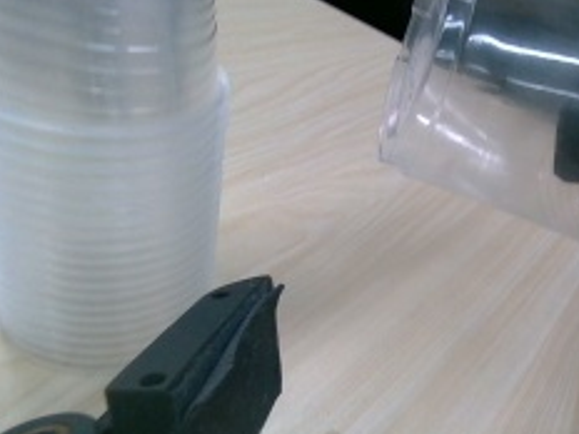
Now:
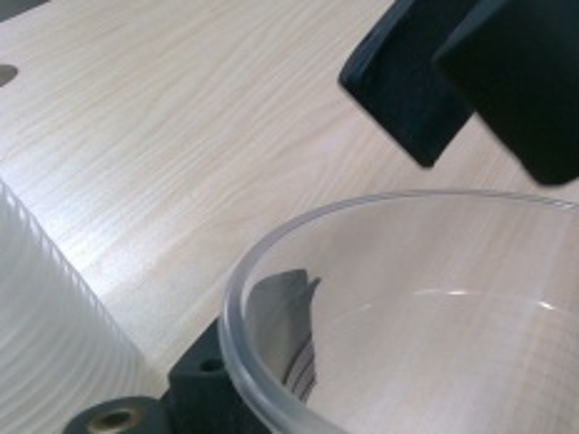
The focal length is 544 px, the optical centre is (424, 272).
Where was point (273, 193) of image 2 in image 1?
[334, 204]
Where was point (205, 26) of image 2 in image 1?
[289, 44]
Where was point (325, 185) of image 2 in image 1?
[378, 214]
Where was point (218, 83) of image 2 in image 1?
[296, 96]
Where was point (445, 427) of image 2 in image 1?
[455, 429]
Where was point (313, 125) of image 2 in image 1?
[373, 163]
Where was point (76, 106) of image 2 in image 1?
hidden
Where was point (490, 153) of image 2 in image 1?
[511, 240]
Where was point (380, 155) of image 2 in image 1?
[425, 208]
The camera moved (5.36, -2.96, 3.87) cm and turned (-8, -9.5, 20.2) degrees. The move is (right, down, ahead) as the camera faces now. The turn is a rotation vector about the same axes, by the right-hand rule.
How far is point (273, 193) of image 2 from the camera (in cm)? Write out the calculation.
Same point in image 1: (334, 204)
Lens distortion: small
Corrected for the turn = (334, 204) rotated by (8, 9.5, -20.2) degrees = (391, 148)
Shift in x = 391 - 273 = 118 px
Pixels from centre = 391 - 424 = -33 px
Depth = (focal length * move right - pixels from centre * move ahead) / shift = (544 * 5.36 - (-33) * 3.87) / 118 = (2915.84 - (-127.71)) / 118 = 3043.55 / 118 = 25.8 cm
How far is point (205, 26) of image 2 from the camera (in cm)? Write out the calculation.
Same point in image 1: (289, 44)
Lens distortion: small
Corrected for the turn = (289, 44) rotated by (8, 9.5, -20.2) degrees = (290, 10)
Shift in x = 290 - 205 = 85 px
Pixels from centre = 290 - 424 = -134 px
Depth = (focal length * move right - pixels from centre * move ahead) / shift = (544 * 5.36 - (-134) * 3.87) / 85 = (2915.84 - (-518.58)) / 85 = 3434.42 / 85 = 40.4 cm
